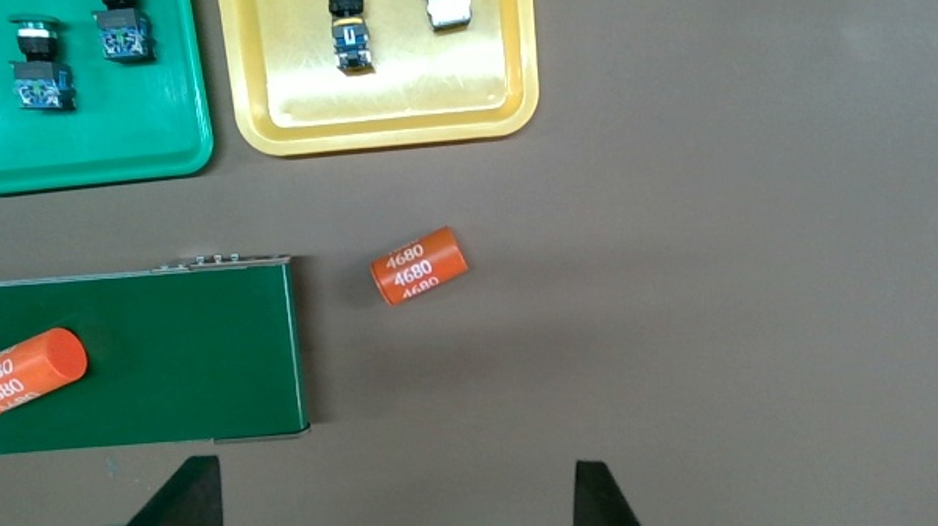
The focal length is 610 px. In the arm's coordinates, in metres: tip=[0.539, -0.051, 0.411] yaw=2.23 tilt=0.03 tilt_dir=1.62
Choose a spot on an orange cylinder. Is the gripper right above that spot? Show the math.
Orange cylinder: pixel (45, 361)
Going straight down, the gripper lands at: (418, 268)
Gap right in the picture ≈ -0.300 m
Gap up in the picture ≈ -0.062 m
Picture right, in the arm's axes = (cos(yaw), sin(yaw)) = (cos(2.23), sin(2.23)) = (-0.612, 0.790)
Picture up, in the arm's axes = (-sin(yaw), cos(yaw)) = (-0.790, -0.612)
Move = gap right · picture right + gap up · picture up = -0.300 · (-0.612, 0.790) + (-0.062) · (-0.790, -0.612) = (0.233, -0.199) m
Target = tip + move = (0.539, -0.051) + (0.233, -0.199) = (0.772, -0.250) m
Length of the move = √(0.233² + (-0.199)²) = 0.306 m
Lined up (within 0.02 m)? 0.306 ≥ 0.02, so no
